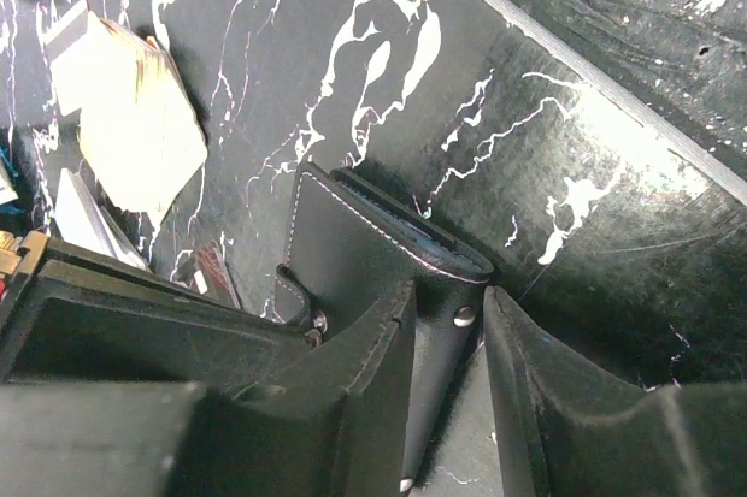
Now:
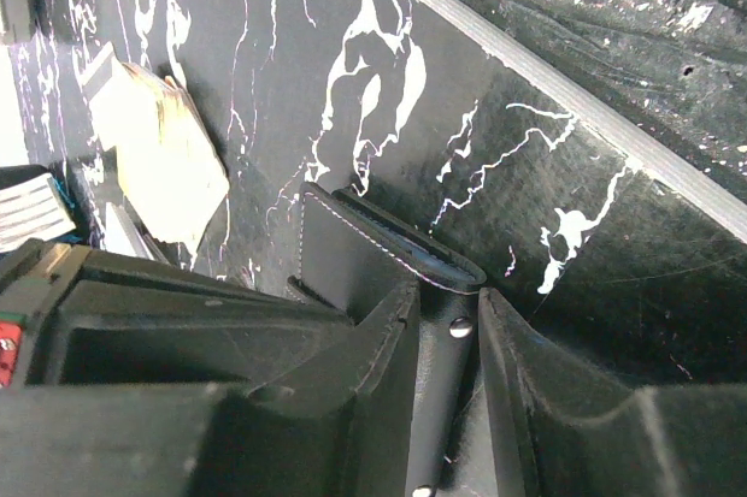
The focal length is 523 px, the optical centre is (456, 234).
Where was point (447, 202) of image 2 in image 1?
[450, 172]
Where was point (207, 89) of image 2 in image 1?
[193, 52]
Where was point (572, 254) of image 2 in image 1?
[578, 224]
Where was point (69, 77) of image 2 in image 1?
[28, 36]
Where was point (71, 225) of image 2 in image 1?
[13, 195]
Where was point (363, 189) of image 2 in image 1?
[359, 158]
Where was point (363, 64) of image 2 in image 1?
[373, 30]
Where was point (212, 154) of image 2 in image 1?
[192, 120]
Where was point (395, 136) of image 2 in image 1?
[401, 104]
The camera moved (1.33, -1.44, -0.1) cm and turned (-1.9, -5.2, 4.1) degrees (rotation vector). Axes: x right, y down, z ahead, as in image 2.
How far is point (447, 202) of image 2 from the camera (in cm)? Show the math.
Same point in image 1: (450, 172)
Lens distortion: small
Without the rotation = (450, 172) rotated by (1.9, 5.2, -4.1) degrees = (493, 153)
Shift in y = 153 - 202 = -49 px
Pixels from centre = 153 - 234 = -81 px
Depth = (focal length * move down - pixels from centre * move ahead) / shift = (523 * (-1.44) - (-81) * (-0.1)) / (-49) = (-753.12 - 8.1) / (-49) = -761.22 / (-49) = 15.5 cm
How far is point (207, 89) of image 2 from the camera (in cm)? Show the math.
Same point in image 1: (193, 52)
Lens distortion: small
Without the rotation = (193, 52) rotated by (1.9, 5.2, -4.1) degrees = (235, 57)
Shift in y = 57 - 89 = -32 px
Pixels from centre = 57 - 234 = -177 px
Depth = (focal length * move down - pixels from centre * move ahead) / shift = (523 * (-1.44) - (-177) * (-0.1)) / (-32) = (-753.12 - 17.7) / (-32) = -770.82 / (-32) = 24.1 cm
